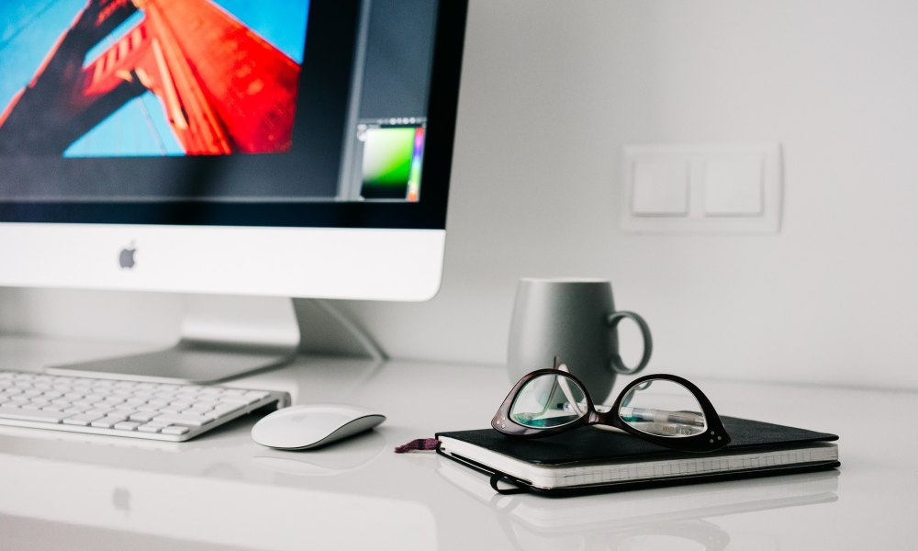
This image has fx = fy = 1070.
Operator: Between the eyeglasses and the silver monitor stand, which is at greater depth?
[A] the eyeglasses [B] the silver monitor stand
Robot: B
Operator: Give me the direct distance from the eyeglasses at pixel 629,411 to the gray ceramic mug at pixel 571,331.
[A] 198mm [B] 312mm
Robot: A
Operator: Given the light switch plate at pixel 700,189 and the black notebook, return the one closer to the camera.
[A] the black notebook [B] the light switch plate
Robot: A
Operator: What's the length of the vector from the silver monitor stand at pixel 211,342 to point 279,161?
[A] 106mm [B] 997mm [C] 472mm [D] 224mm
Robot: D
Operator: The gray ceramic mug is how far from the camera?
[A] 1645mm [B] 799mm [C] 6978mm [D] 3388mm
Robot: B
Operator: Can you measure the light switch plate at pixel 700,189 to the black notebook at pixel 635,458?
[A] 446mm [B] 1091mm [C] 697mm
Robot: A
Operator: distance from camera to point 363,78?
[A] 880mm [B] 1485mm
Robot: A
